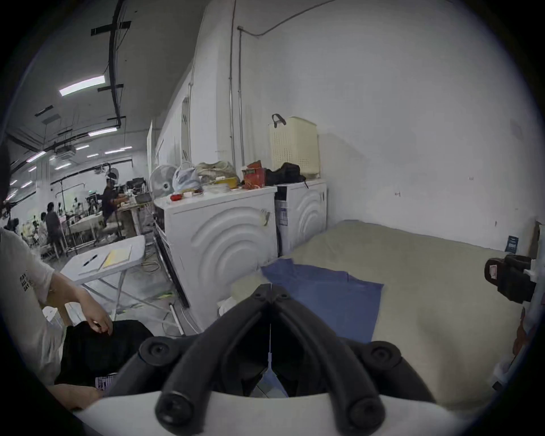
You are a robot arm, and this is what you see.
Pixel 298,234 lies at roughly 1063 mm from the camera.
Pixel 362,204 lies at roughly 1227 mm from the camera.
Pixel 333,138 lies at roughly 1248 mm from the camera.
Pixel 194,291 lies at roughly 572 mm from the camera.
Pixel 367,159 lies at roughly 1098 mm from the camera.
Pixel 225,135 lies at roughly 1472 mm from the camera.
